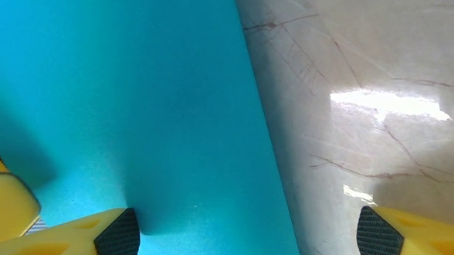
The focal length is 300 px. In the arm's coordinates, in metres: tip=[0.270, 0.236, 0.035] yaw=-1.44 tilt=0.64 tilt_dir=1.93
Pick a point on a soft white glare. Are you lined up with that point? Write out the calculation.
Soft white glare: pixel (386, 103)
Going straight down, the gripper lands at: (252, 217)
Offset right in the image ≈ 0.024 m
Offset up in the image ≈ 0.039 m
Image right, in the arm's axes = (cos(yaw), sin(yaw)) = (cos(-1.44), sin(-1.44)) = (0.130, -0.991)
Image up, in the arm's axes = (-sin(yaw), cos(yaw)) = (0.991, 0.130)
Move = offset right × image right + offset up × image up = 0.024 × (0.130, -0.991) + 0.039 × (0.991, 0.130) = (0.042, -0.019) m
Goal = tip + move = (0.270, 0.236) + (0.042, -0.019) = (0.312, 0.217) m
Distance to move = √(0.042² + (-0.019)²) = 0.046 m
Lined up (within 0.02 m)? 0.046 ≥ 0.02, so no
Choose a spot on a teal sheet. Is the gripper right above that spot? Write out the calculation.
Teal sheet: pixel (130, 107)
Going straight down, the gripper lands at: (252, 217)
Offset right in the image ≈ -0.032 m
Offset up in the image ≈ 0.036 m
Image right, in the arm's axes = (cos(yaw), sin(yaw)) = (cos(-1.44), sin(-1.44)) = (0.130, -0.991)
Image up, in the arm's axes = (-sin(yaw), cos(yaw)) = (0.991, 0.130)
Move = offset right × image right + offset up × image up = -0.032 × (0.130, -0.991) + 0.036 × (0.991, 0.130) = (0.032, 0.036) m
Goal = tip + move = (0.270, 0.236) + (0.032, 0.036) = (0.302, 0.272) m
Distance to move = √(0.032² + 0.036²) = 0.048 m
Lined up (within 0.02 m)? 0.048 ≥ 0.02, so no
